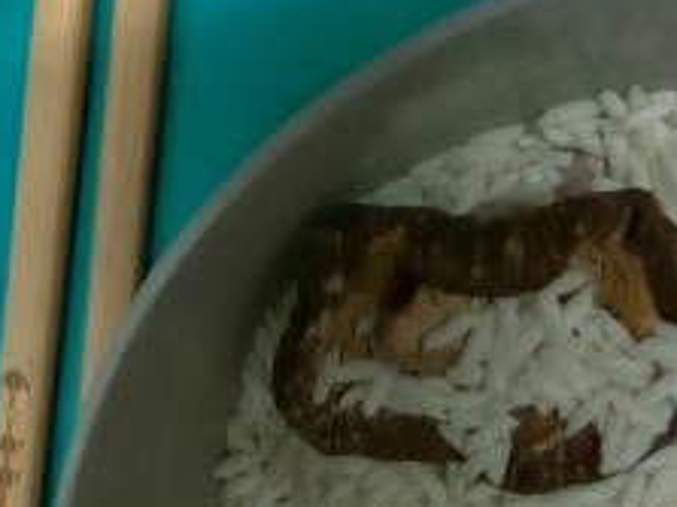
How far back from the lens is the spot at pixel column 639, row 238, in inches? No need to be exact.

Its depth is about 4 inches.

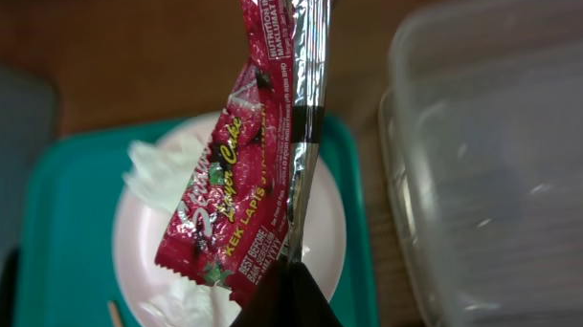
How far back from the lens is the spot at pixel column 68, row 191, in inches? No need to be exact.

Its depth is about 12 inches.

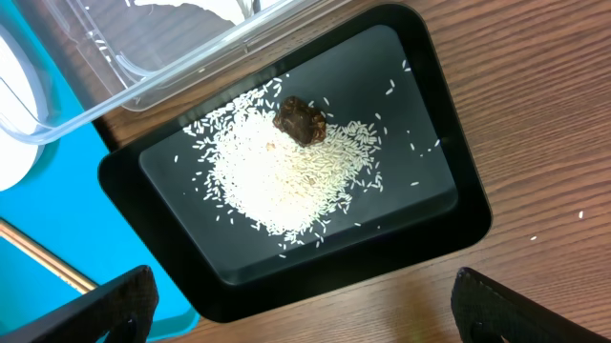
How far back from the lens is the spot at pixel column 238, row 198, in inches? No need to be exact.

Its depth is about 11 inches.

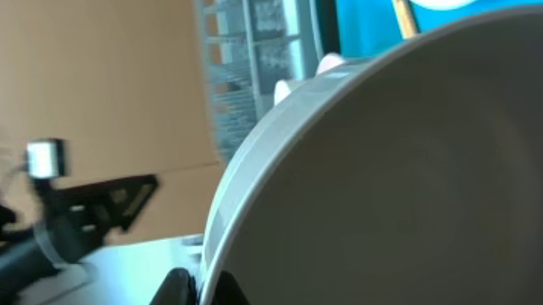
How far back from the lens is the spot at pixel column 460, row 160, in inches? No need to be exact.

Its depth is about 5 inches.

